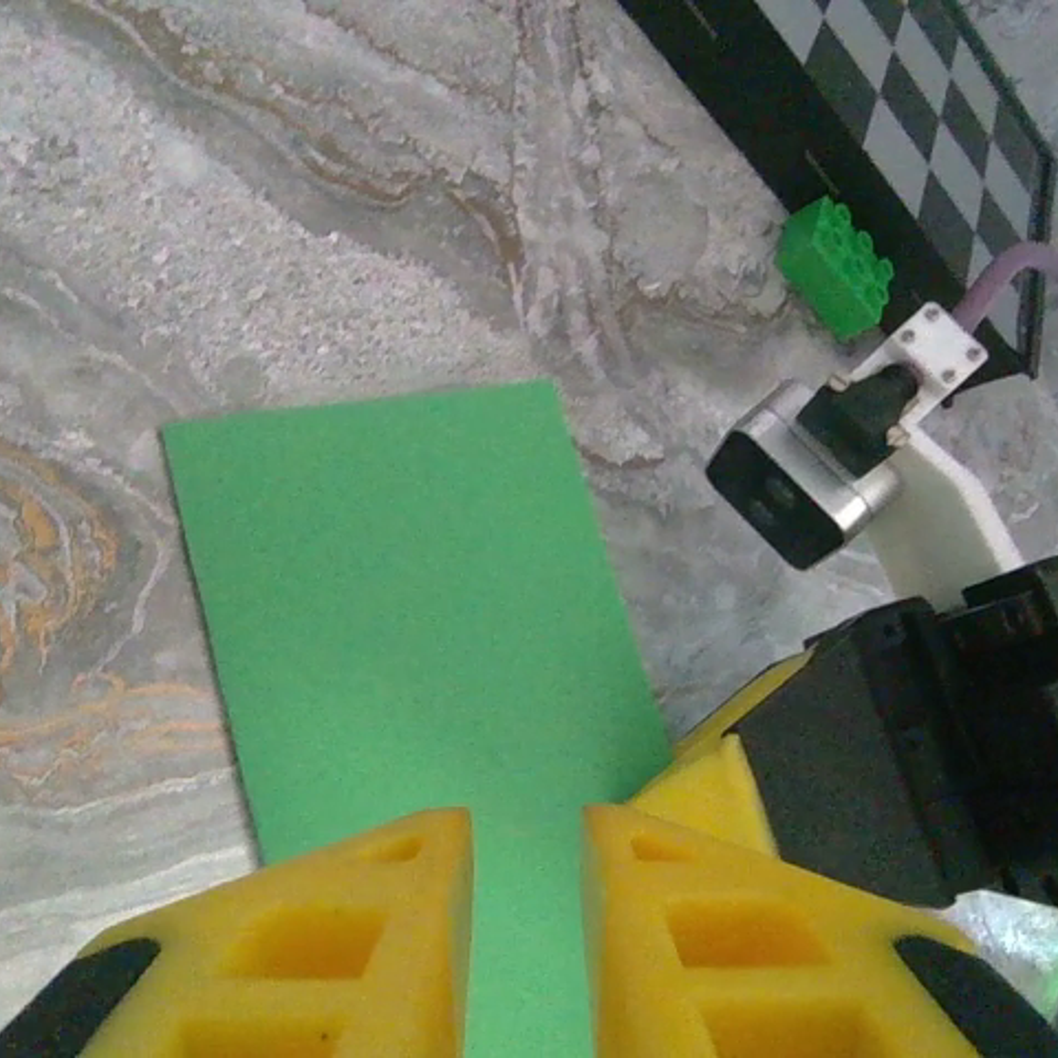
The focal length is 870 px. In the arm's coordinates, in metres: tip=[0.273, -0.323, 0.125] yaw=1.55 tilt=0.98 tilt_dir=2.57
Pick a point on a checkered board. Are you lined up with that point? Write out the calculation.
Checkered board: pixel (893, 65)
Spot straight below the gripper: (199, 845)
Error right in the picture ≈ 0.242 m
Error up in the picture ≈ 0.318 m
Picture right, in the arm's axes = (cos(yaw), sin(yaw)) = (cos(1.55), sin(1.55)) = (0.021, 1.000)
Picture up, in the arm's axes = (-sin(yaw), cos(yaw)) = (-1.000, 0.021)
Move = error right × picture right + error up × picture up = 0.242 × (0.021, 1.000) + 0.318 × (-1.000, 0.021) = (-0.313, 0.249) m
New position = tip + move = (0.273, -0.323) + (-0.313, 0.249) = (-0.040, -0.074) m
Length of the move = √((-0.313)² + 0.249²) = 0.400 m
Lined up (within 0.02 m)? 0.400 ≥ 0.02, so no
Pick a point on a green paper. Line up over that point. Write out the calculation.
Green paper: pixel (419, 633)
Spot straight below the gripper: (199, 845)
Error right in the picture ≈ 0.047 m
Error up in the picture ≈ 0.050 m
Picture right, in the arm's axes = (cos(yaw), sin(yaw)) = (cos(1.55), sin(1.55)) = (0.021, 1.000)
Picture up, in the arm's axes = (-sin(yaw), cos(yaw)) = (-1.000, 0.021)
Move = error right × picture right + error up × picture up = 0.047 × (0.021, 1.000) + 0.050 × (-1.000, 0.021) = (-0.049, 0.048) m
New position = tip + move = (0.273, -0.323) + (-0.049, 0.048) = (0.224, -0.275) m
Length of the move = √((-0.049)² + 0.048²) = 0.069 m
Lined up before moving (within 0.02 m)? 0.069 ≥ 0.02, so no
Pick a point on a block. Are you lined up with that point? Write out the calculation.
Block: pixel (825, 258)
Spot straight below the gripper: (199, 845)
Error right in the picture ≈ 0.212 m
Error up in the picture ≈ 0.219 m
Picture right, in the arm's axes = (cos(yaw), sin(yaw)) = (cos(1.55), sin(1.55)) = (0.021, 1.000)
Picture up, in the arm's axes = (-sin(yaw), cos(yaw)) = (-1.000, 0.021)
Move = error right × picture right + error up × picture up = 0.212 × (0.021, 1.000) + 0.219 × (-1.000, 0.021) = (-0.215, 0.217) m
New position = tip + move = (0.273, -0.323) + (-0.215, 0.217) = (0.058, -0.106) m
Length of the move = √((-0.215)² + 0.217²) = 0.305 m
Lined up (within 0.02 m)? 0.305 ≥ 0.02, so no
